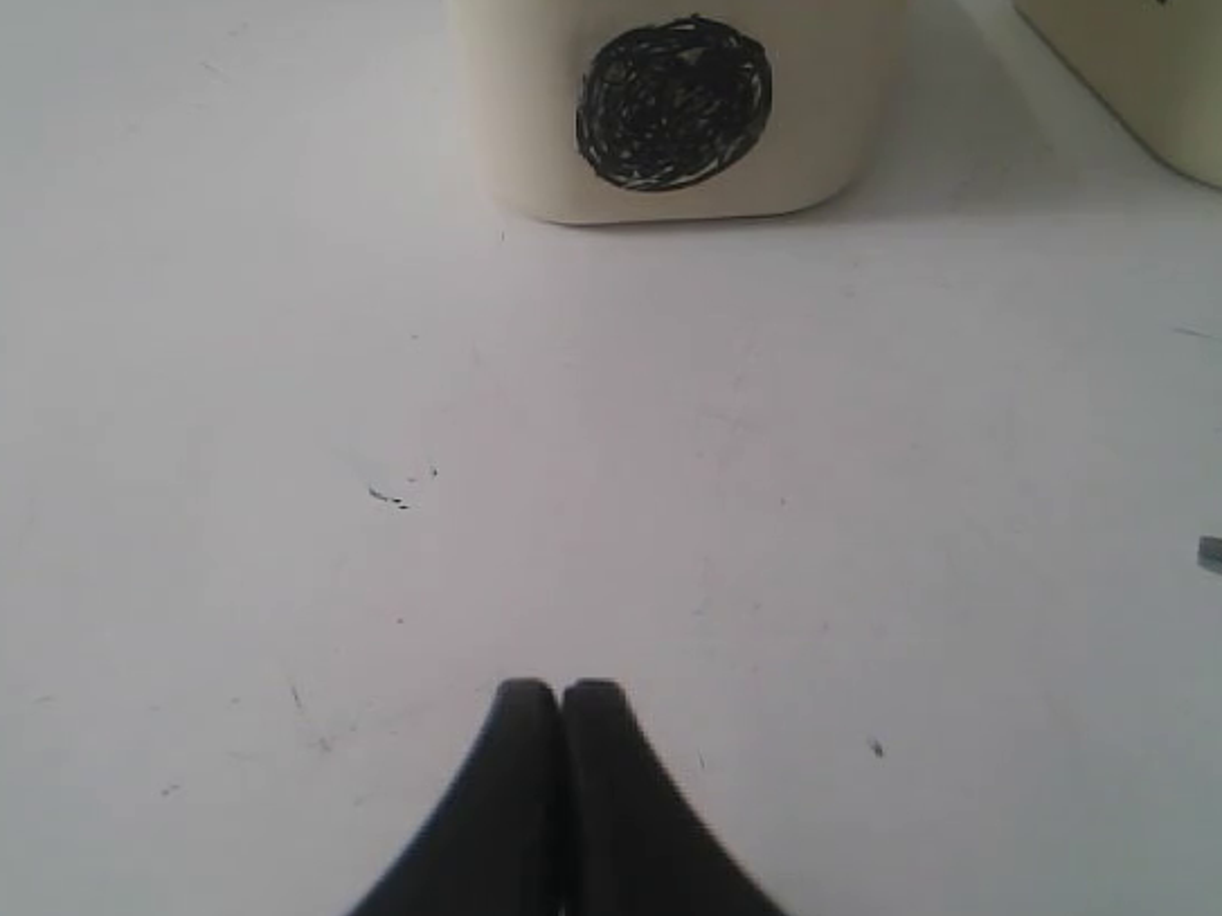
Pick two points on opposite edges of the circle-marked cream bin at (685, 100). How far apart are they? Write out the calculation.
Real size ≈ 15.1 cm
Edges: (466, 99), (883, 99)
Size in the image = 883 - 466 = 417 px
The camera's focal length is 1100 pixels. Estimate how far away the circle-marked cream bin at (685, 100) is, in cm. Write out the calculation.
Distance from the camera = focal length · real size / size in the image = 1100 · 15.1 / 417 = 39.8 cm
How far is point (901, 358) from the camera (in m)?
0.363
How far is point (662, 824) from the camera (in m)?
0.086
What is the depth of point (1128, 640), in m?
0.277
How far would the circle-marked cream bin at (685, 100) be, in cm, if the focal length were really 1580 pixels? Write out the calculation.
Distance from the camera = focal length · real size / size in the image = 1580 · 15.1 / 417 = 57.2 cm
